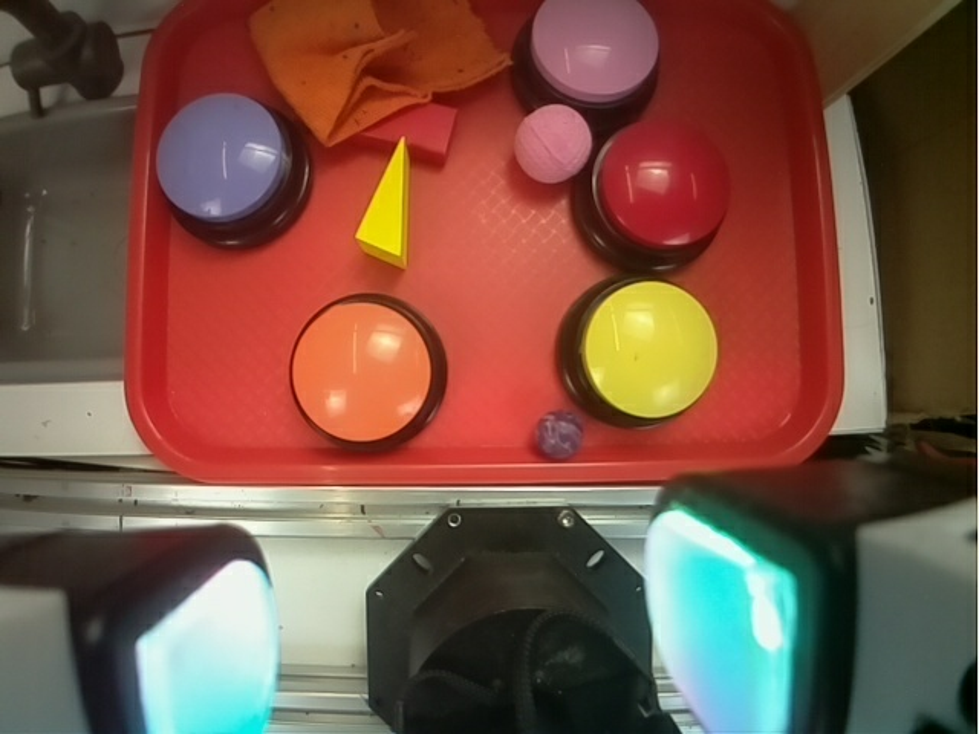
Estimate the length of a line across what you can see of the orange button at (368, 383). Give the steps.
Real size ≈ 7.9 cm
Opposite edges: (368, 295), (368, 447)
Size in pixels = 447 - 295 = 152 px
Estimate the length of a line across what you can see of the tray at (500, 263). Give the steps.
Real size ≈ 23.5 cm
Opposite edges: (484, 84), (484, 483)
Size in pixels = 483 - 84 = 399 px
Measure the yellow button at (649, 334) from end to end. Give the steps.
Real size ≈ 7.2 cm
Opposite edges: (649, 282), (649, 418)
Size in pixels = 418 - 282 = 136 px
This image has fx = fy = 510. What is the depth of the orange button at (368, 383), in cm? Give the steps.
Depth = focal length · real size / size in pixels = 510 · 7.9 / 152 = 26.5 cm
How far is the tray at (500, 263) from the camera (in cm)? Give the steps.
Depth = focal length · real size / size in pixels = 510 · 23.5 / 399 = 30.0 cm
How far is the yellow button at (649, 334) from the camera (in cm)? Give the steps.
Depth = focal length · real size / size in pixels = 510 · 7.2 / 136 = 27.0 cm
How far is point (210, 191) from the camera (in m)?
0.26
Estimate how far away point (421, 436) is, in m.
0.29
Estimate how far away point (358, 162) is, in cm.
29.3
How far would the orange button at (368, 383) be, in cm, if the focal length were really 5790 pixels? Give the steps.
Depth = focal length · real size / size in pixels = 5790 · 7.9 / 152 = 300.9 cm
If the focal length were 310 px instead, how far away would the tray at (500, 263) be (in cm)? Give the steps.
Depth = focal length · real size / size in pixels = 310 · 23.5 / 399 = 18.3 cm
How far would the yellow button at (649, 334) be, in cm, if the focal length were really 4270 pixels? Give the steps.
Depth = focal length · real size / size in pixels = 4270 · 7.2 / 136 = 226.1 cm
